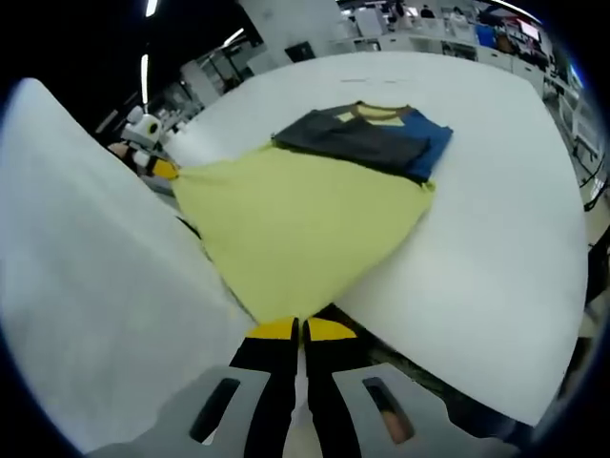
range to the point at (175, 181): 30 cm
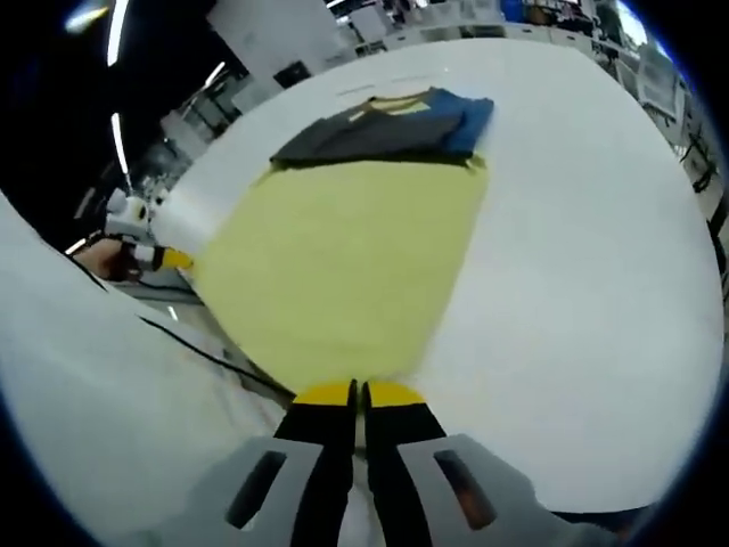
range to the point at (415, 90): 34 cm
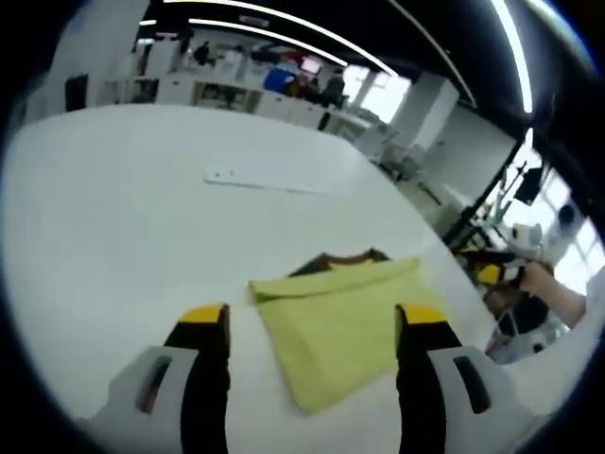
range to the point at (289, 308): 24 cm
